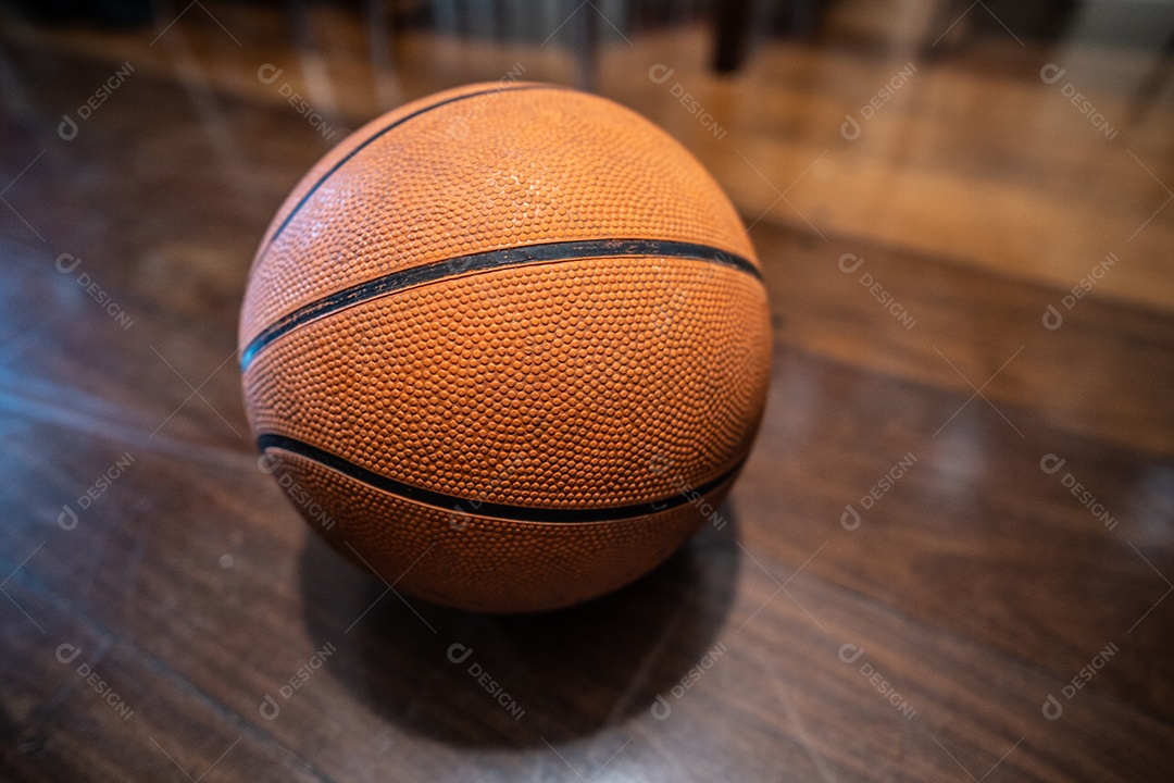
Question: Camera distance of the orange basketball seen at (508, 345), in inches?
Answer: ~13.7 in

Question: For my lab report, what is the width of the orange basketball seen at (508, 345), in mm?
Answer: ~233 mm

